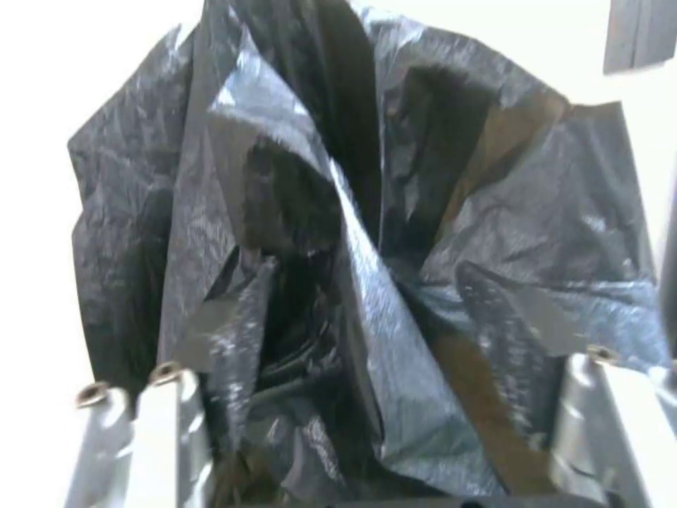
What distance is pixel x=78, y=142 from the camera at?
205 millimeters
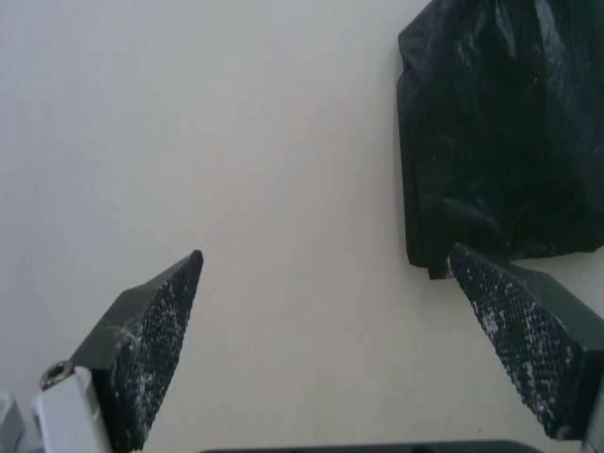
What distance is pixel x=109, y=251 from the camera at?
529 millimeters
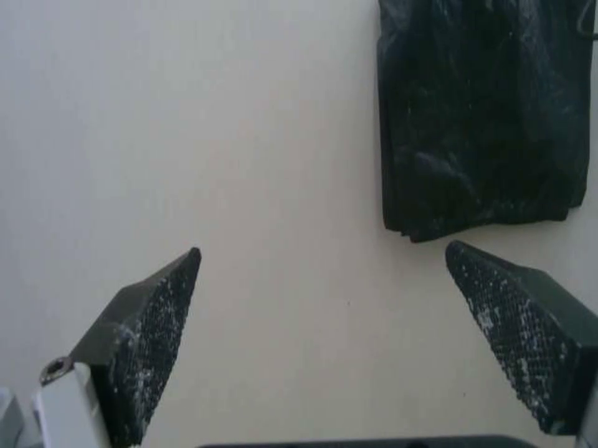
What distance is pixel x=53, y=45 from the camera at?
458 millimeters
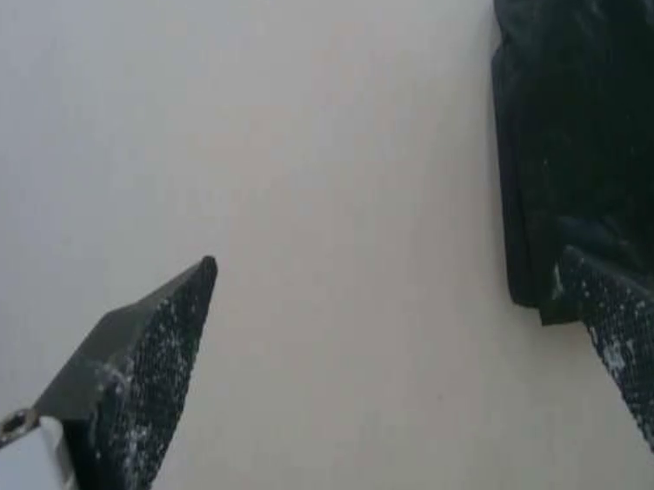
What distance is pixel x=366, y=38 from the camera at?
472 millimeters
